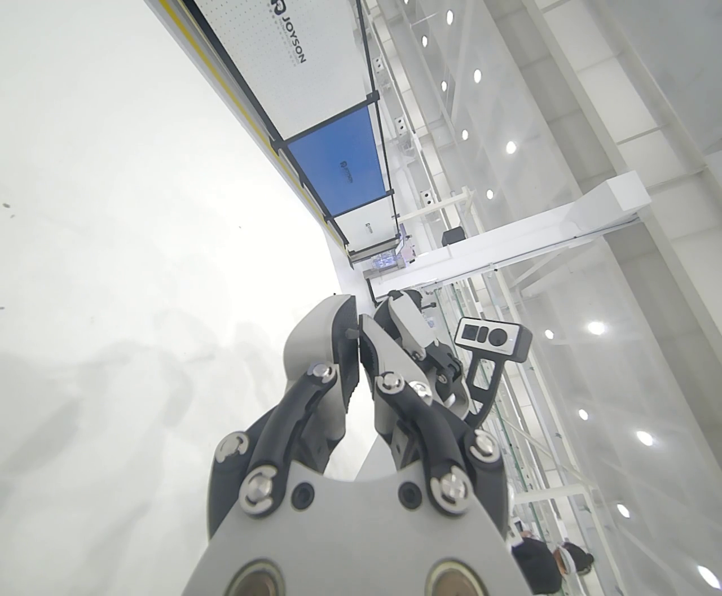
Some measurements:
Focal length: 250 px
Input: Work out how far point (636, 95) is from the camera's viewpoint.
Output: 261 cm.
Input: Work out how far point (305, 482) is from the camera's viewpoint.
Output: 6 cm.
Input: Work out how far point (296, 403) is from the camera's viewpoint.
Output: 8 cm.
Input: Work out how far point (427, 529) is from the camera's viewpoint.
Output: 5 cm.
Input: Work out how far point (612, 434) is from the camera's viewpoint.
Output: 327 cm.
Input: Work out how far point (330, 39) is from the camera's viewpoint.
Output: 137 cm.
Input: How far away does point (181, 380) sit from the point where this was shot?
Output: 17 cm.
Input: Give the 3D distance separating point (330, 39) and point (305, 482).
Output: 199 cm.
